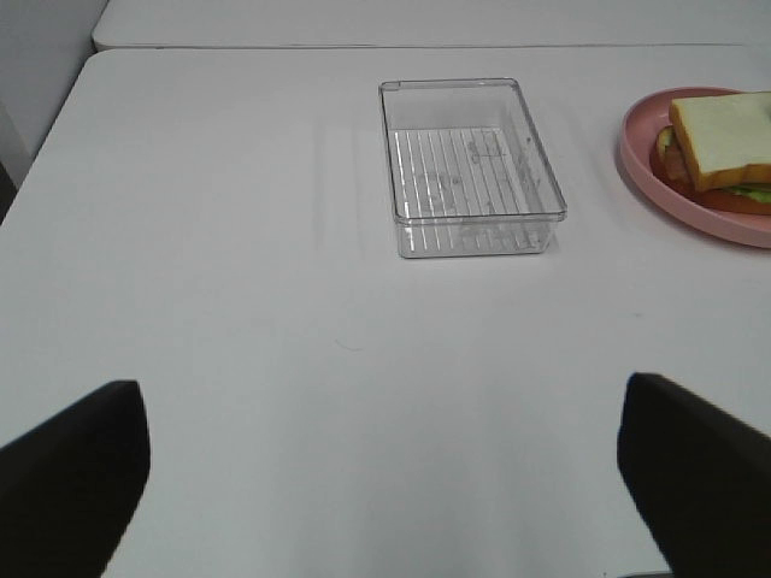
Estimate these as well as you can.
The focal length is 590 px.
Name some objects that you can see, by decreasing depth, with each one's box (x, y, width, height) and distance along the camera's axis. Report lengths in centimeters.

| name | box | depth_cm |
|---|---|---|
| pink plate | [619, 87, 152, 161] | 59.0 |
| clear plastic basket | [379, 78, 187, 180] | 55.7 |
| sandwich | [651, 92, 120, 124] | 49.9 |

